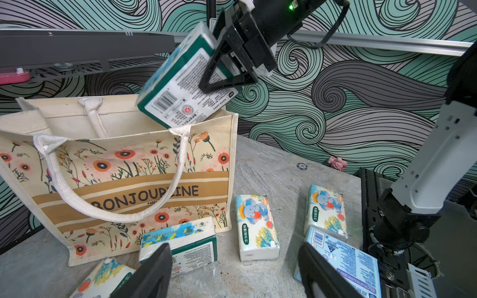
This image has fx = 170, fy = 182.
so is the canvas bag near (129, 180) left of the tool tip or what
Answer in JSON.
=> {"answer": true}
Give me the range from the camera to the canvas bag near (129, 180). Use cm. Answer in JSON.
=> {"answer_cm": 33.3}
